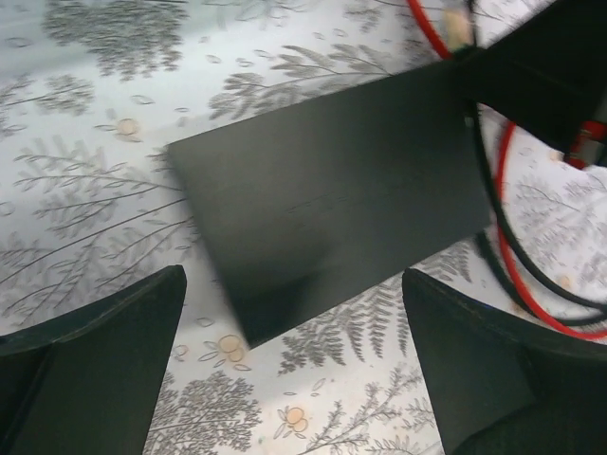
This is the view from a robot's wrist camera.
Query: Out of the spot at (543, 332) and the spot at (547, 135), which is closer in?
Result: the spot at (543, 332)
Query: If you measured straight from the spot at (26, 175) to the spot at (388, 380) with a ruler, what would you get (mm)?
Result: ~223 mm
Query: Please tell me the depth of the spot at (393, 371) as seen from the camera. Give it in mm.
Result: ~233 mm
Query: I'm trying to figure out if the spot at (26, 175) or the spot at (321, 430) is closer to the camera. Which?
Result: the spot at (26, 175)
